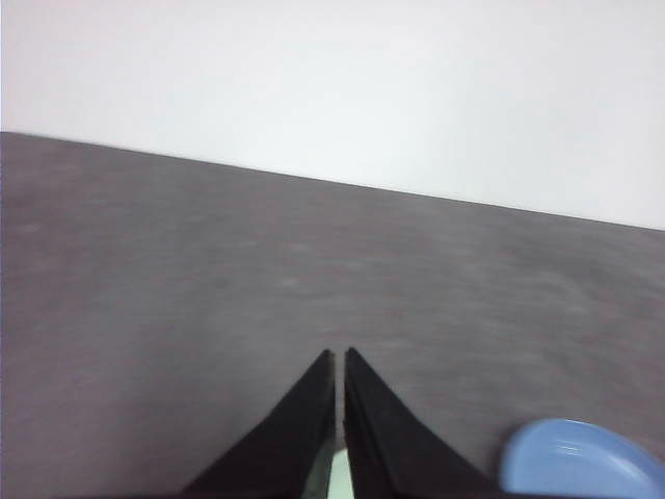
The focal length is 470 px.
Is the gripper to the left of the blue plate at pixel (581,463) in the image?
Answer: yes
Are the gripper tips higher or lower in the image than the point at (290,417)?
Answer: higher
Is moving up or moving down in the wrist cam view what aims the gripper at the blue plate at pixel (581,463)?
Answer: down
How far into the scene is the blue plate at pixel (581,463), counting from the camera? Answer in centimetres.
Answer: 44.9
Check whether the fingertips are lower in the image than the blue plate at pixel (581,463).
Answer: no
